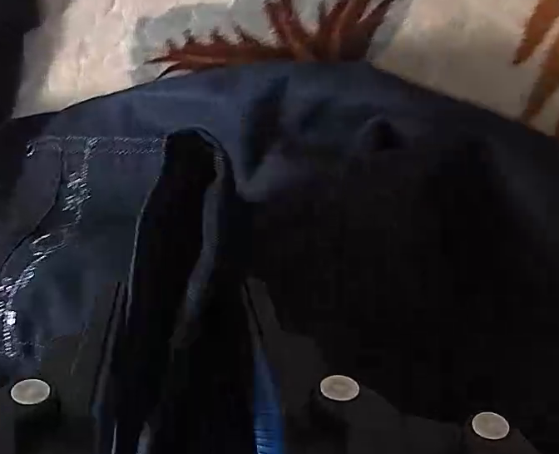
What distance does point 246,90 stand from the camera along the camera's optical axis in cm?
18.8

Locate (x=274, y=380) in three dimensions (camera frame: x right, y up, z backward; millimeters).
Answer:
(0, -27, -87)

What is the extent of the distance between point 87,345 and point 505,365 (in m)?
0.123

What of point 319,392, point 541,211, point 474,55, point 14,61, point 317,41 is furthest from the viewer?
point 14,61

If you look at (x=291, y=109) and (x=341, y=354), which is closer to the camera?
(x=341, y=354)

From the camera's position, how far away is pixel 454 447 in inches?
3.06

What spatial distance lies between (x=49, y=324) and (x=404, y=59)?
17.7 centimetres

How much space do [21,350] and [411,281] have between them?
157 millimetres

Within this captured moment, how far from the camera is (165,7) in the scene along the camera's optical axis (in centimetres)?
24.2

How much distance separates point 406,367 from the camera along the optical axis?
14.9 centimetres

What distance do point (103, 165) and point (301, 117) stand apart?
92mm

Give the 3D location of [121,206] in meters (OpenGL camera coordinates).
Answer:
(-0.064, 0.008, -0.204)

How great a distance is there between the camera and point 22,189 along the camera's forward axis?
228 millimetres

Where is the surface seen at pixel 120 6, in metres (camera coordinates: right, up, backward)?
(-0.086, 0.122, -0.255)

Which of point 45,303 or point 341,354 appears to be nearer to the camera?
point 341,354

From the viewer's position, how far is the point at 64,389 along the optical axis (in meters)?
0.080

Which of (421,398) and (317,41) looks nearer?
(421,398)

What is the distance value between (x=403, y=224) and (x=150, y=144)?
0.111 metres

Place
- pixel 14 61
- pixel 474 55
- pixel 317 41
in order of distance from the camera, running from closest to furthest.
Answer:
pixel 474 55
pixel 317 41
pixel 14 61

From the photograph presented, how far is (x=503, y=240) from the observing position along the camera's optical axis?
15.0cm

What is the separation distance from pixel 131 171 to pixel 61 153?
1.83 inches

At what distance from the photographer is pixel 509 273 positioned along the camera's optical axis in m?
0.150

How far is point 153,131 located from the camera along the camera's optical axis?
0.207 meters
